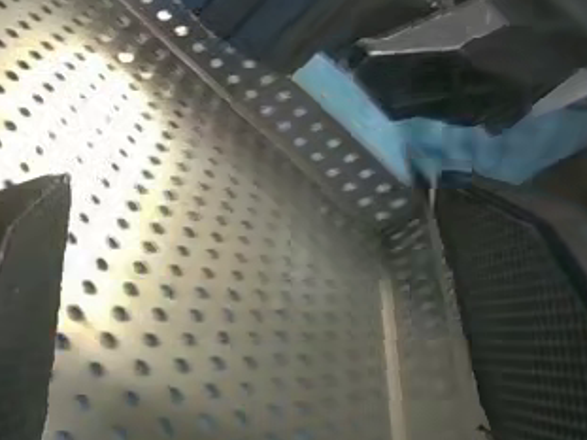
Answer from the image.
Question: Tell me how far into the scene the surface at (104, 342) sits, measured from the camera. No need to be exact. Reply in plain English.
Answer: The surface at (104, 342) appears at a camera distance of 10 inches.

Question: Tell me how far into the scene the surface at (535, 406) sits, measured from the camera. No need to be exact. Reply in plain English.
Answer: The surface at (535, 406) appears at a camera distance of 3 inches.

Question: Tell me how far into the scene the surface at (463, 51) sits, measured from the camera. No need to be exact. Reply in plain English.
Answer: The surface at (463, 51) appears at a camera distance of 6 inches.

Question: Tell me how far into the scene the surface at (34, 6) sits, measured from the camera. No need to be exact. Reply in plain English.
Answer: The surface at (34, 6) appears at a camera distance of 14 inches.

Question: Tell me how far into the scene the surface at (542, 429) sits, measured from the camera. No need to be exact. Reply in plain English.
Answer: The surface at (542, 429) appears at a camera distance of 3 inches.

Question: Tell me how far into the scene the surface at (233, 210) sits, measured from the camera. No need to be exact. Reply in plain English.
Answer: The surface at (233, 210) appears at a camera distance of 14 inches.

